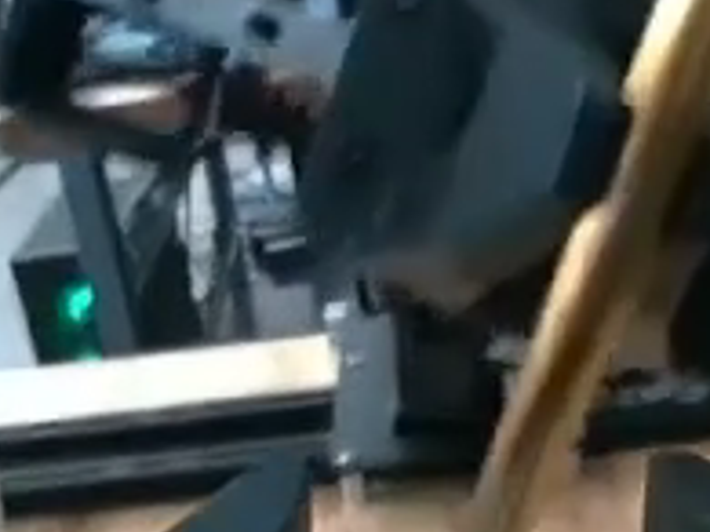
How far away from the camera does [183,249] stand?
2.206 m

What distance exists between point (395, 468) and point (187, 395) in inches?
6.34

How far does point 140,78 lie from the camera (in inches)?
8.09

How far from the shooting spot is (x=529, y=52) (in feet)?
0.441

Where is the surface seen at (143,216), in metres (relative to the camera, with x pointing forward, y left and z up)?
(1.921, 0.339, 0.078)

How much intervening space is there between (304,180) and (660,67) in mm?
79

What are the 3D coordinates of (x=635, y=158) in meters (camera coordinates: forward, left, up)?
(0.114, -0.027, 0.010)

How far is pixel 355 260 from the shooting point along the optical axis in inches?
6.88

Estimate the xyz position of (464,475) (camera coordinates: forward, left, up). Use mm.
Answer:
(589, -55, -105)

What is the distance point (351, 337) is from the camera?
2.322ft

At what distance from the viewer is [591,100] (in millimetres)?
114

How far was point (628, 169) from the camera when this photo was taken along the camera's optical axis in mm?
115

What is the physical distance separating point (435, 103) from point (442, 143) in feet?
0.033

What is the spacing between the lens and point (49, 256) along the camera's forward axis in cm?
212.7

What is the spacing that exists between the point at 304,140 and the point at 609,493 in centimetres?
40.3

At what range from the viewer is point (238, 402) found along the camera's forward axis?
67.7cm
